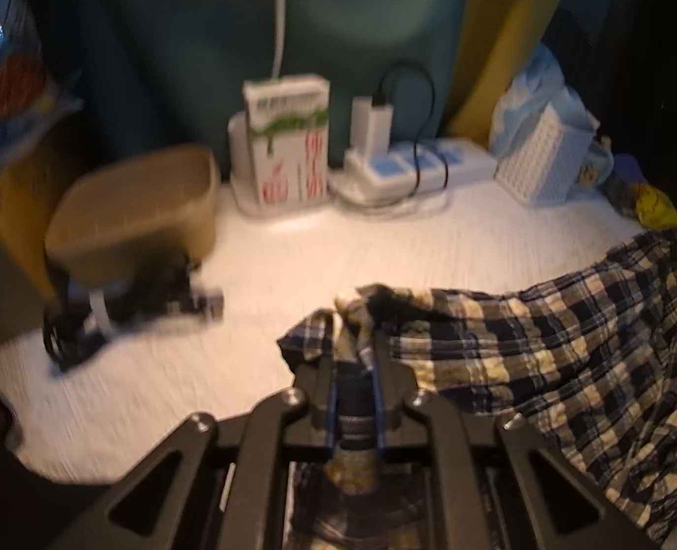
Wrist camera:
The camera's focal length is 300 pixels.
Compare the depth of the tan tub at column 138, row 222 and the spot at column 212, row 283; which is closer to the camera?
The tan tub at column 138, row 222 is nearer the lens.
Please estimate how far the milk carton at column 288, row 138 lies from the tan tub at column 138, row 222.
It comes to 5.2 inches.
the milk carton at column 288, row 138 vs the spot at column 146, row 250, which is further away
Looks like the milk carton at column 288, row 138.
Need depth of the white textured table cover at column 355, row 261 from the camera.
Its depth is about 9.6 inches.
